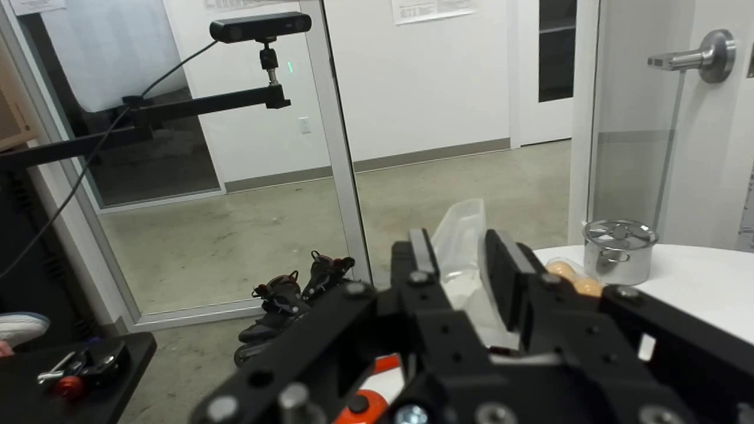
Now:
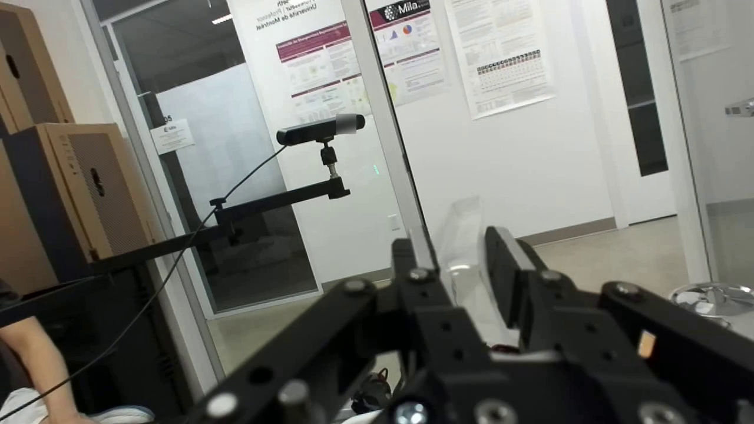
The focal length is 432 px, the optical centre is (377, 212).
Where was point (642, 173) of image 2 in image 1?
[540, 99]
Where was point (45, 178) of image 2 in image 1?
out of view
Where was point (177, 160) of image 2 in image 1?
[42, 25]
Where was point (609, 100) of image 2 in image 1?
[526, 22]
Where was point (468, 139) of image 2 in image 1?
[387, 44]
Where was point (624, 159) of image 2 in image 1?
[527, 83]
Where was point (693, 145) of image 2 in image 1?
[598, 82]
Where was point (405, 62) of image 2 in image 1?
out of view
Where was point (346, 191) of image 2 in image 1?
[286, 101]
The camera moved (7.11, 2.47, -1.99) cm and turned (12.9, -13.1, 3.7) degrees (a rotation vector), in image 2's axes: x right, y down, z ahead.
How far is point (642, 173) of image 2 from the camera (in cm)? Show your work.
Same point in image 1: (540, 99)
Lens distortion: small
Without the rotation = (540, 99) rotated by (-12.9, 13.1, -3.7) degrees = (651, 177)
Disparity in x = 651 - 642 = 9 px, too small to triangulate
Depth by eye ≈ 331.0 cm
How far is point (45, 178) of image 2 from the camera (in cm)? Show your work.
Same point in image 1: out of view, so can't triangulate
Depth by eye ≈ 149.3 cm
